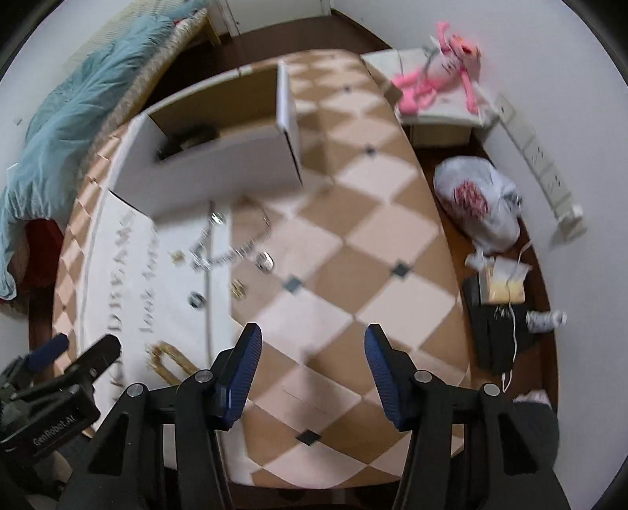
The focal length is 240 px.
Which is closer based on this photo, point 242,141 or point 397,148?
point 242,141

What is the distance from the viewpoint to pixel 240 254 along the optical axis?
199mm

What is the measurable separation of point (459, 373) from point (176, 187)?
0.282m

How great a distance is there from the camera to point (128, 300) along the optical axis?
202 millimetres

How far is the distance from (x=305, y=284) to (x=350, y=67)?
0.322 metres

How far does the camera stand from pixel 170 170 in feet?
0.544

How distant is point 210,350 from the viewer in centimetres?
17.5

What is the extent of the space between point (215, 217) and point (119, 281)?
0.145m

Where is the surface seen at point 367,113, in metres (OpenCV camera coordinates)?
(0.060, -0.159, 0.236)

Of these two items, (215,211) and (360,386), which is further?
(215,211)

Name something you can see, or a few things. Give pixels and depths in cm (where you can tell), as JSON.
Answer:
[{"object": "thin silver chain", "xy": [238, 249]}, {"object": "silver ring", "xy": [265, 260]}, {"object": "pink plush toy", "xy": [444, 78], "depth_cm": 52.8}]

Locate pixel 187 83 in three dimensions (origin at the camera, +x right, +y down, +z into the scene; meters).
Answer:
(-0.859, -1.192, 1.190)

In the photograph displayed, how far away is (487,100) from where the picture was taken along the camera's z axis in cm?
47.9

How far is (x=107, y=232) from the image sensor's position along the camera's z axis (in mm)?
241

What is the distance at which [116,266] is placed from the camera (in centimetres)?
22.0

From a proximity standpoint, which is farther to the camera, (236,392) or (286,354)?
(286,354)

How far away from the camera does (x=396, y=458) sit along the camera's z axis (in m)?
0.128

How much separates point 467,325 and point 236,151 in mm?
650
